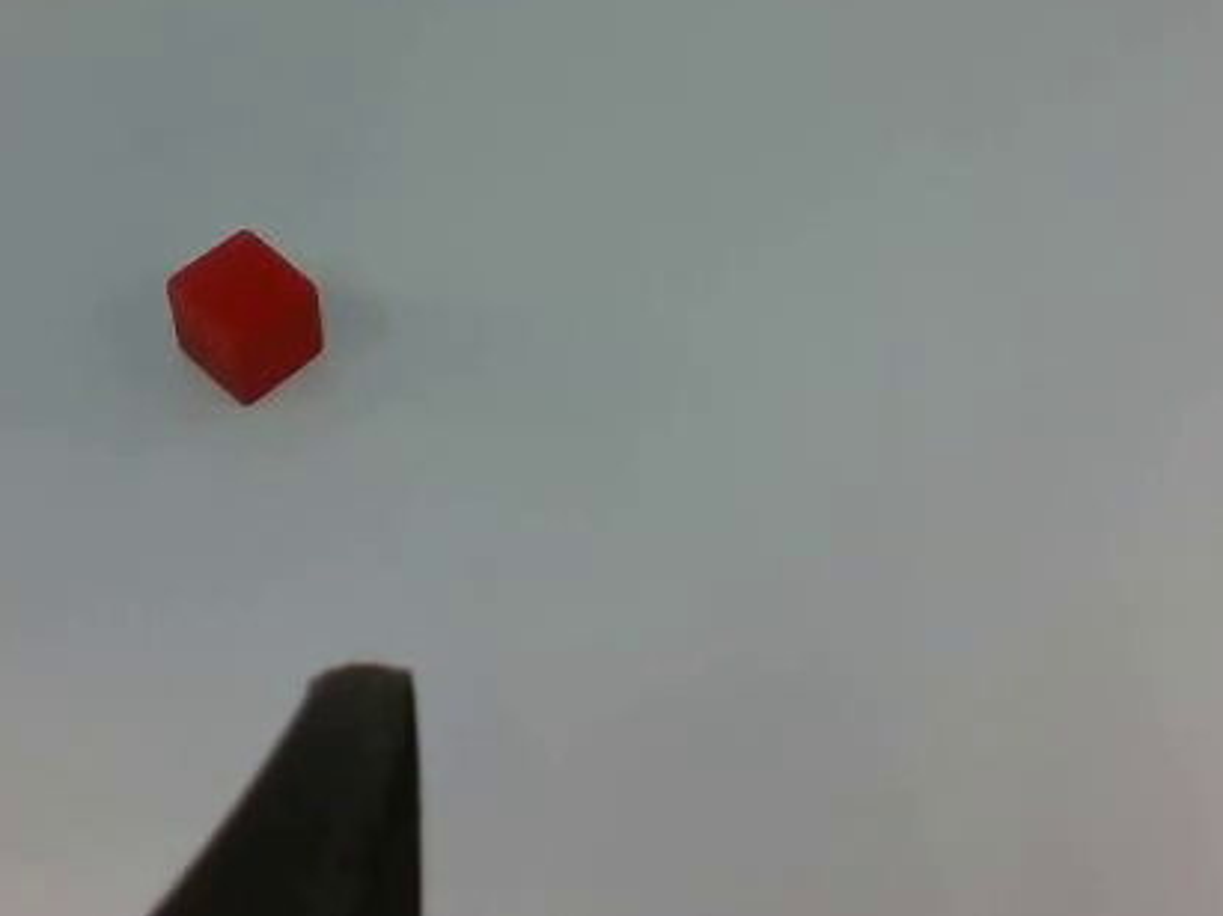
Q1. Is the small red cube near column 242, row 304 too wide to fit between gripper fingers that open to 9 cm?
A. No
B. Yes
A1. A.

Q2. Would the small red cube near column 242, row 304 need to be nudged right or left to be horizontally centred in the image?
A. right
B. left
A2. A.

